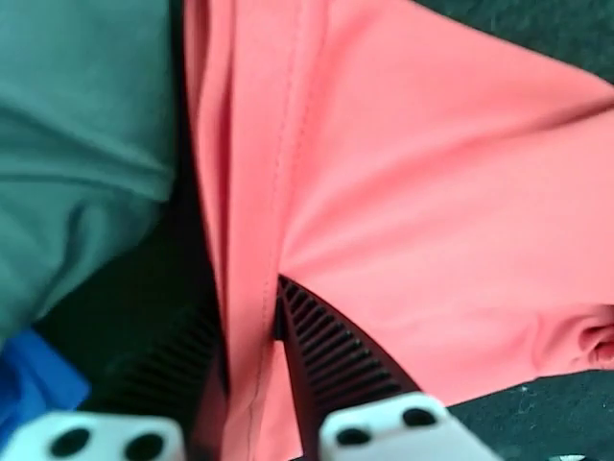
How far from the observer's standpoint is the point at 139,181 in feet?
0.383

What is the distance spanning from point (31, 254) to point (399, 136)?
10.8cm

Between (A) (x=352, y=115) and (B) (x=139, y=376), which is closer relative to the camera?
(B) (x=139, y=376)

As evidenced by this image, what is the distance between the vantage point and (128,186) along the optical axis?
0.118 meters

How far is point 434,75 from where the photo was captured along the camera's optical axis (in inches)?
4.64

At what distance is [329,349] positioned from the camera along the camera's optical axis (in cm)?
9.8

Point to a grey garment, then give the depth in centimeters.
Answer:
(78,144), 10.8 centimeters

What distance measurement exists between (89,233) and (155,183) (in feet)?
0.088

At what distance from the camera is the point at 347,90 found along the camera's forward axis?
116 mm

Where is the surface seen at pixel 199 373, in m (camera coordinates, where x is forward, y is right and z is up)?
(0.090, -0.020, -0.031)

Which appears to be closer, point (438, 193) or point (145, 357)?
point (145, 357)

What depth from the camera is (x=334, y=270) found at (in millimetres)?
143

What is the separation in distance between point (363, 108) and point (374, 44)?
0.016 metres

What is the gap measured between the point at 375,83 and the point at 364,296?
0.237 feet

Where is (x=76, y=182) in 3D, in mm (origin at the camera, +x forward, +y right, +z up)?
(117, -59, 11)

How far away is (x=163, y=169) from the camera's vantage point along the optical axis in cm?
11.5

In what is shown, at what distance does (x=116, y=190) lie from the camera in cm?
11.9
